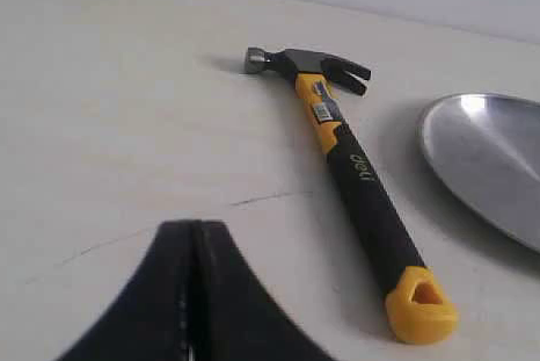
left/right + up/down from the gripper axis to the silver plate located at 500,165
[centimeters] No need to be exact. Right by 24 centimeters, down by 12 centimeters.
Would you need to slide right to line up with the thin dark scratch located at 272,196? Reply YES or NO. YES.
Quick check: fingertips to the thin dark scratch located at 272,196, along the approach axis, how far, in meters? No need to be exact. 0.24 meters.
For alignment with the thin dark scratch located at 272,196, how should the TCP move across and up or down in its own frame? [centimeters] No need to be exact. Right by 5 centimeters, down by 12 centimeters.
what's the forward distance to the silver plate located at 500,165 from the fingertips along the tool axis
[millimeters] 303 millimeters.
